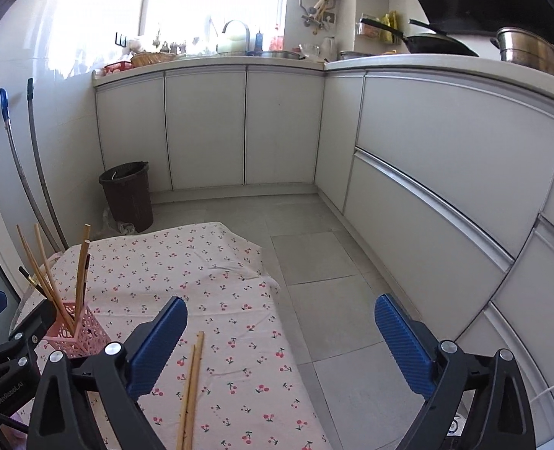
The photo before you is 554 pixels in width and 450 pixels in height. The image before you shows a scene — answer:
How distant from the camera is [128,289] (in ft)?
1.264

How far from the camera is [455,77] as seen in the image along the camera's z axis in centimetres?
34.9

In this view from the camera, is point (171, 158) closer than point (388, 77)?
No

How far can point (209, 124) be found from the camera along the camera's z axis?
3.472 feet

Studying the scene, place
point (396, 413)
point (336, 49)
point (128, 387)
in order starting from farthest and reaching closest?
1. point (336, 49)
2. point (396, 413)
3. point (128, 387)

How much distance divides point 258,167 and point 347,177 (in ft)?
1.629

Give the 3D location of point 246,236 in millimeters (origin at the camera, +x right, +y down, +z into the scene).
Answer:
(-132, 48, 1032)

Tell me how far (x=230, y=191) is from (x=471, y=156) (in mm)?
1149

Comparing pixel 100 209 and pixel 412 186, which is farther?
pixel 100 209

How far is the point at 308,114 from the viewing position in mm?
1131

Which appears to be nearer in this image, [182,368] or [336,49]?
[182,368]

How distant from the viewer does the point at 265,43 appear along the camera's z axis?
51.39 inches

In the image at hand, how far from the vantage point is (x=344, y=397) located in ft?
1.490

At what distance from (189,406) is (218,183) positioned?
113.4 cm

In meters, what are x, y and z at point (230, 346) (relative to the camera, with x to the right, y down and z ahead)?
(-0.073, 0.185, 0.322)

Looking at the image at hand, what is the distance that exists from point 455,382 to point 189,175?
1.287 m

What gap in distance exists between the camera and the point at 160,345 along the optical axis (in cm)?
7.8

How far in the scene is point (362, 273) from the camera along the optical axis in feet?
2.780

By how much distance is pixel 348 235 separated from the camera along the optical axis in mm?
1065

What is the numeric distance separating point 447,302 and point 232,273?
1.751ft

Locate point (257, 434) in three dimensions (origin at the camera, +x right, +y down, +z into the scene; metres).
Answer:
(-0.026, 0.259, 0.205)

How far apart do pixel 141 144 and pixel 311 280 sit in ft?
3.423

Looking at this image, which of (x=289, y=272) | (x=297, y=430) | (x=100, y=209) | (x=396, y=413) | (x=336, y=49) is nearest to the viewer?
(x=297, y=430)
